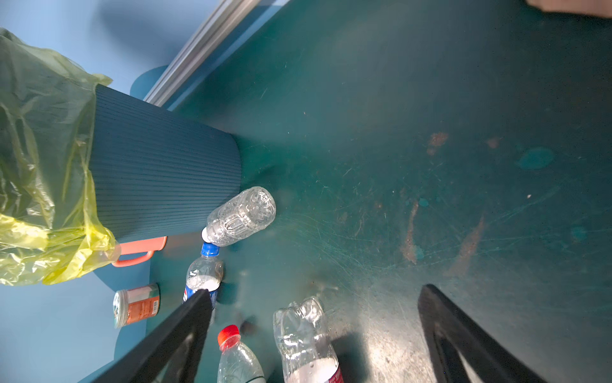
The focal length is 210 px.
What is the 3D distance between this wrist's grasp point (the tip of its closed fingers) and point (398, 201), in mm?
166

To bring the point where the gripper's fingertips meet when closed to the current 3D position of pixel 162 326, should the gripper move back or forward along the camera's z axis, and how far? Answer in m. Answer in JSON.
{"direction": "back", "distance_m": 0.023}

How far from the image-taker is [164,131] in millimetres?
318

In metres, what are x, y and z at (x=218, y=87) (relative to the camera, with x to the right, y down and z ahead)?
(-0.212, -0.197, 0.512)

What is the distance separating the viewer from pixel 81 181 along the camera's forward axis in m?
0.230

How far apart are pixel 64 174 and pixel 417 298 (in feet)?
1.218

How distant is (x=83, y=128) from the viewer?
0.774 ft

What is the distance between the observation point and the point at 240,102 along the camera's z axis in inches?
17.49

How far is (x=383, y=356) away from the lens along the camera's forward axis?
220mm

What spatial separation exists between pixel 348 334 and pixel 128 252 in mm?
611

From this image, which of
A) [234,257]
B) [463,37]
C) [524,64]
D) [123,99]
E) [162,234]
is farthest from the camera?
[234,257]

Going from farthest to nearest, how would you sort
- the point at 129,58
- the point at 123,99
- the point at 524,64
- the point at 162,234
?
the point at 129,58 > the point at 162,234 > the point at 123,99 > the point at 524,64

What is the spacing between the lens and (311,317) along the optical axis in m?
0.244

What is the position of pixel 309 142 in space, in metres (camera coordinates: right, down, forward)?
(0.003, -0.046, 0.314)

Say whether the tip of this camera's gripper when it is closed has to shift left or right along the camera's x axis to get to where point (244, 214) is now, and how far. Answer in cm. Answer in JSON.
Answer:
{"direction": "left", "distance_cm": 8.6}

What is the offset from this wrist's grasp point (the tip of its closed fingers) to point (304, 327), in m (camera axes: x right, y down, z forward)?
(-0.002, 0.103, 0.137)

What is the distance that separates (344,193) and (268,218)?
12.3 cm

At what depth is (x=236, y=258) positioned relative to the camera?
397 mm

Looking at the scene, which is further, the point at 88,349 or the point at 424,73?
the point at 88,349

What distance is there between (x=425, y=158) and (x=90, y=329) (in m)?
0.926

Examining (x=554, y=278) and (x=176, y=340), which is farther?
(x=554, y=278)

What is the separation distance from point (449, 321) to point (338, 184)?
0.206m

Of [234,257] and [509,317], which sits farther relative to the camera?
[234,257]

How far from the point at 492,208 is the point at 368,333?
168mm

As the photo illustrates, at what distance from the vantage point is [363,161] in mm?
257

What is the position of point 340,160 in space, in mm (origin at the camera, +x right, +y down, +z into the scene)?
(43, -18, 277)

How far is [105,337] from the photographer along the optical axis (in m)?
0.623
